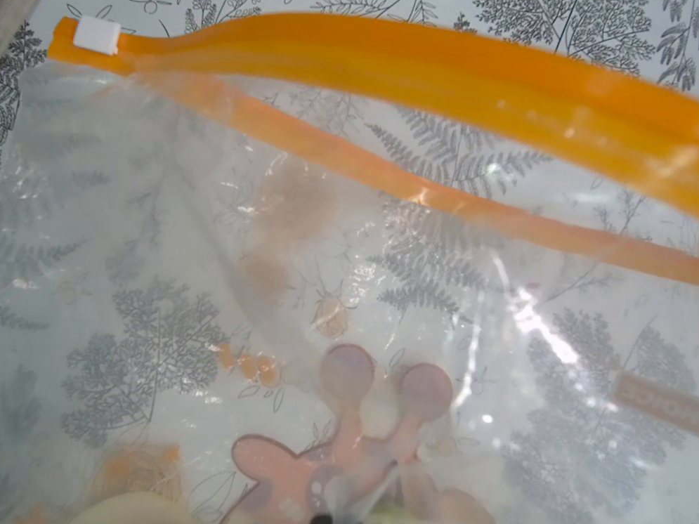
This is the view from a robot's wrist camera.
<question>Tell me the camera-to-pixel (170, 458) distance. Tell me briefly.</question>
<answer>Somewhere near 21.6 centimeters.</answer>
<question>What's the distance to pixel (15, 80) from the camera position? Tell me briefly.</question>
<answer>It's about 23.2 centimeters away.</answer>
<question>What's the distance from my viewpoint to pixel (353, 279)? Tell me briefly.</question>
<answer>Somewhere near 23.6 centimeters.</answer>
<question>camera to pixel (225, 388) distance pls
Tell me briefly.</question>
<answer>The camera is 22.5 centimeters from pixel (225, 388).</answer>
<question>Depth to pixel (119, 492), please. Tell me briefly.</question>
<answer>I'd say 21.0 centimeters.</answer>
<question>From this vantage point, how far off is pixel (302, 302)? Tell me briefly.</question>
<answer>Depth: 23.1 centimeters.</answer>
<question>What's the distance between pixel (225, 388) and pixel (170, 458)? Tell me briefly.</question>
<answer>It comes to 3.9 centimeters.</answer>
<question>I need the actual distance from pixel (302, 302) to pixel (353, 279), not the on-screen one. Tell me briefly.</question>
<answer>Looks like 2.7 centimeters.</answer>
